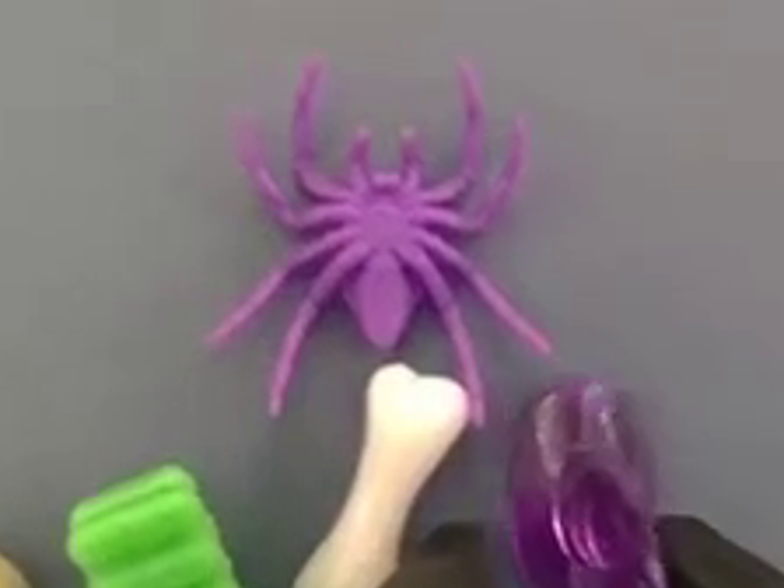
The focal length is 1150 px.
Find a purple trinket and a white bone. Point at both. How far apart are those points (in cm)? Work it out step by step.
Purple trinket: pixel (582, 488), depth ≈ 10.3 cm
White bone: pixel (414, 404), depth ≈ 10.3 cm
Offset across the image ≈ 1.7 cm
Depth offset = 10.3 − 10.3 = 0.0 cm
Distance = √(offset across the image² + depth offset²) = √(1.7² + 0.0²) = 1.7 cm
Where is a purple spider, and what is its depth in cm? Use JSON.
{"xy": [383, 236], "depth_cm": 10.4}
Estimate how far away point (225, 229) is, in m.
0.104
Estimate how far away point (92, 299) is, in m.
0.103
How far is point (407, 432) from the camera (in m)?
0.103
